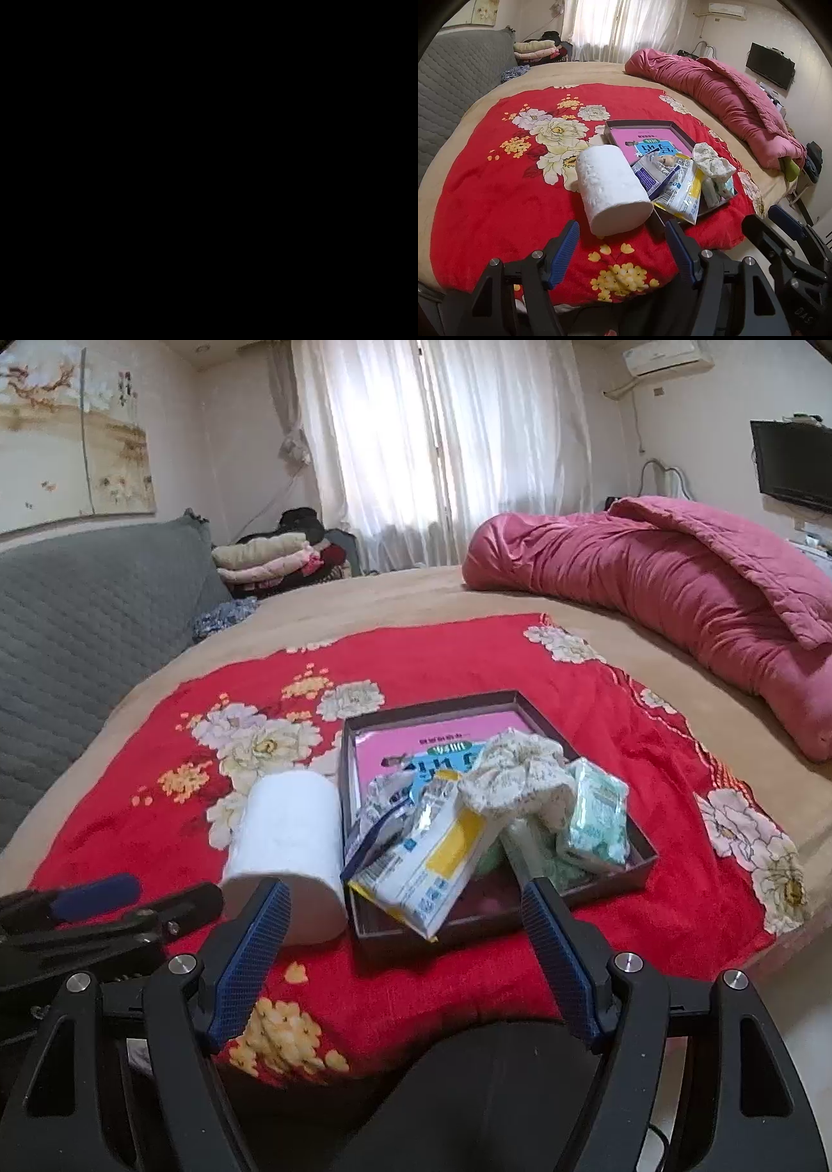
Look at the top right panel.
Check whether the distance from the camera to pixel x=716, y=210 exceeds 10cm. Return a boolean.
true
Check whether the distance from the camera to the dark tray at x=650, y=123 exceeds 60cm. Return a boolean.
false
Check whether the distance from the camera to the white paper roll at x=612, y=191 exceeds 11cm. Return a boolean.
true
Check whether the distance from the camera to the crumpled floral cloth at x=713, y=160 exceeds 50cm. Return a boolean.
false
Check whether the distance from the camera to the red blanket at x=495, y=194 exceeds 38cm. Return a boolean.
false
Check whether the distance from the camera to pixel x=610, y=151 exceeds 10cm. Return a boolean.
true
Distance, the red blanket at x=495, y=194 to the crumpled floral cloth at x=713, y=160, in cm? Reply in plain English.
Approximately 40.8cm.
